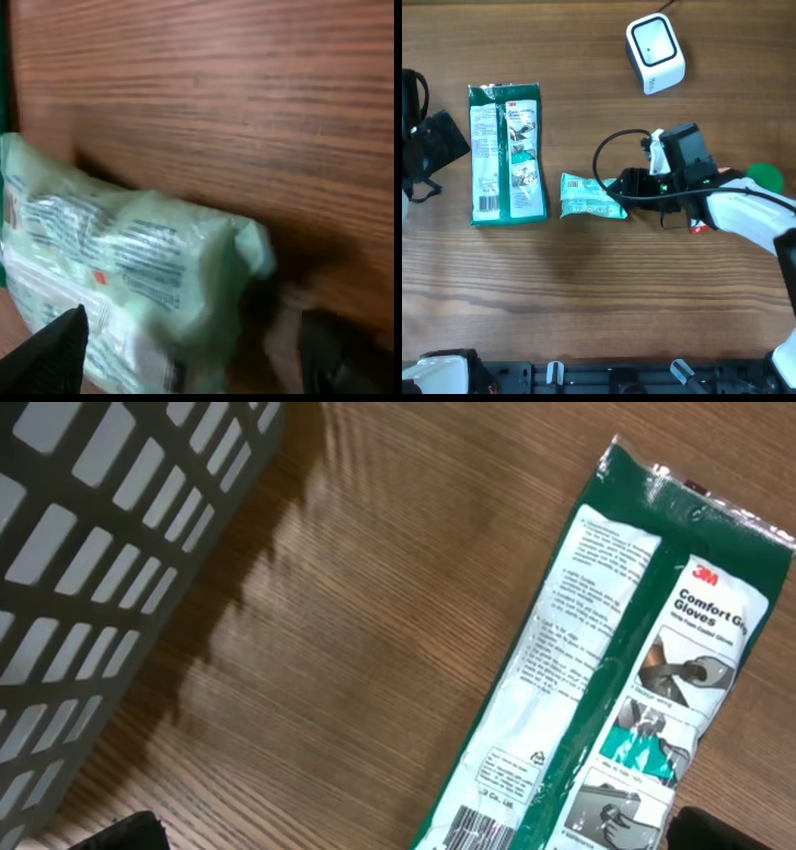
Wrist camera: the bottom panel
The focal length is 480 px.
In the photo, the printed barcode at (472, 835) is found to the right of the gripper.
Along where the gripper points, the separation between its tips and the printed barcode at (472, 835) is 129 millimetres.
